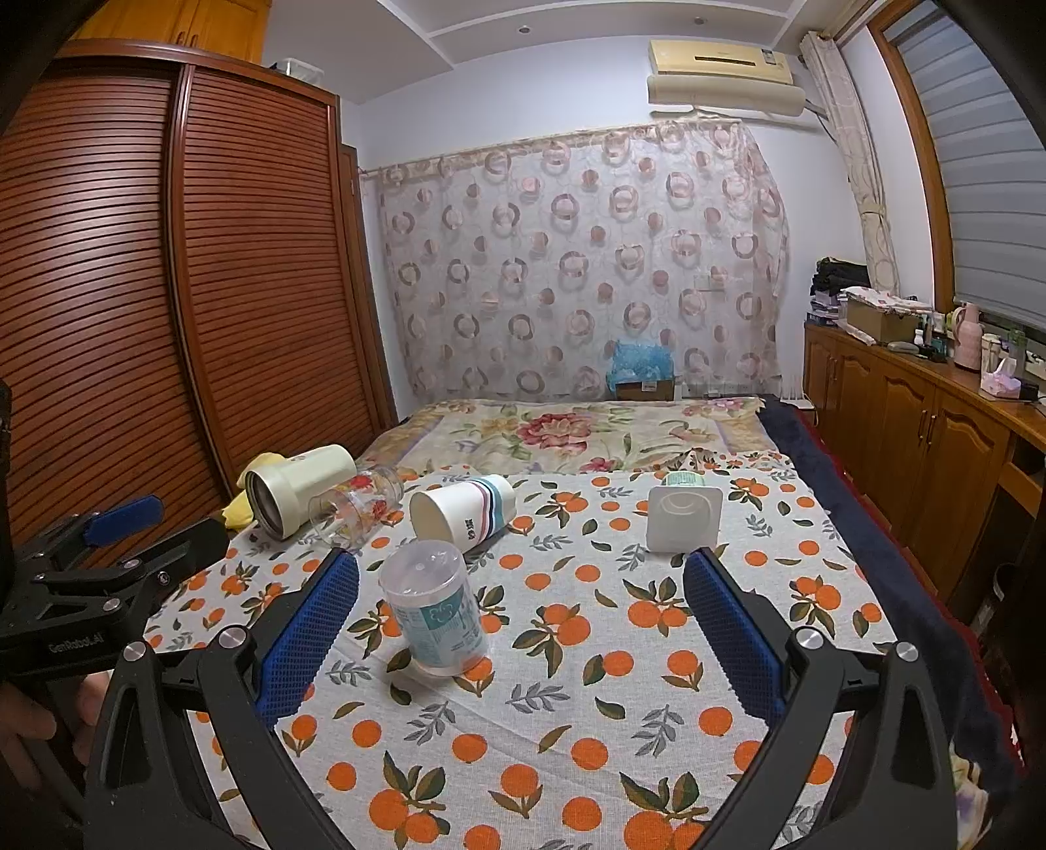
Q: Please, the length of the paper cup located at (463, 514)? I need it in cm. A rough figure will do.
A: The physical length of the paper cup located at (463, 514) comes to roughly 10 cm.
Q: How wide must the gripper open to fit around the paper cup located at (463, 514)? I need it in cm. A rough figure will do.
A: Side to side, the width of the paper cup located at (463, 514) is about 6 cm.
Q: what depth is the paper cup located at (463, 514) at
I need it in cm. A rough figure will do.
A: The scene depth at the paper cup located at (463, 514) is 34 cm.
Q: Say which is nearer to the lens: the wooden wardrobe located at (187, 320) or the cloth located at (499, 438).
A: Comparing the wooden wardrobe located at (187, 320) and the cloth located at (499, 438), the smaller distance from the camera belongs to the wooden wardrobe.
